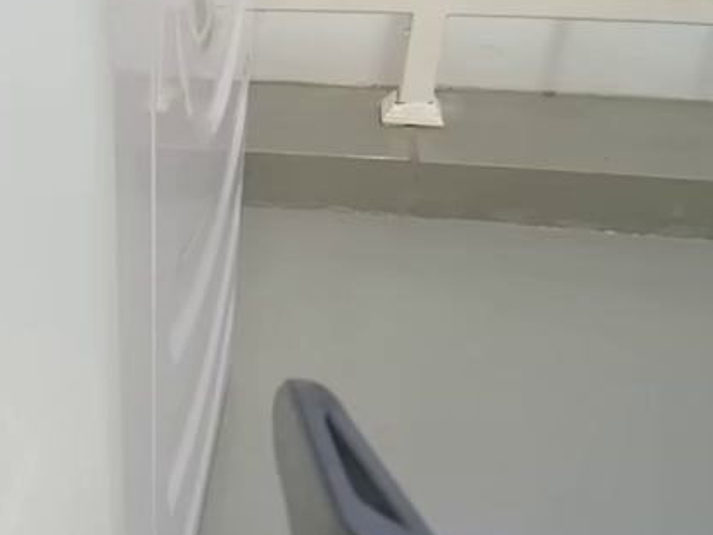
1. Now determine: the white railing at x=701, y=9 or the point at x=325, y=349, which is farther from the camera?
The white railing at x=701, y=9.
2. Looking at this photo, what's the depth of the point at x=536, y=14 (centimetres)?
100.5 cm.
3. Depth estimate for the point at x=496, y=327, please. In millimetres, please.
853 mm.
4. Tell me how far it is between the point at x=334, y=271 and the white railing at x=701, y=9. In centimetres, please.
46.7 cm.
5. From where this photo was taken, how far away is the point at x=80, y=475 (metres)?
0.254 m.
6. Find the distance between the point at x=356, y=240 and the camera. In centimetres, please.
96.1 cm.
